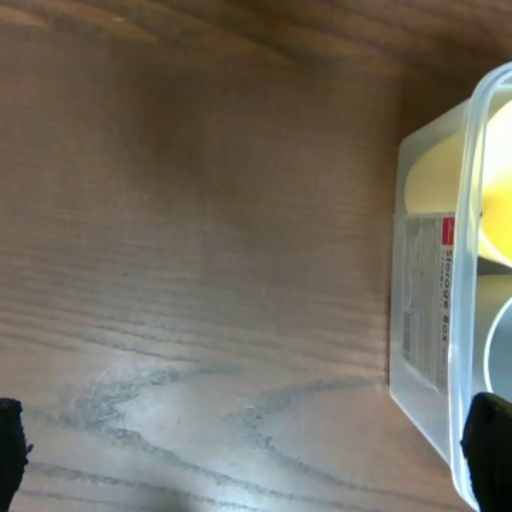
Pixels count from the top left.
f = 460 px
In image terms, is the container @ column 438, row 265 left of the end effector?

nope

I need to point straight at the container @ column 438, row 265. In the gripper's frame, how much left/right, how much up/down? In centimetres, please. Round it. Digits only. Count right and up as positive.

[9, -2]

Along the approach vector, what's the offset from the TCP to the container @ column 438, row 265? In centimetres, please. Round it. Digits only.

11

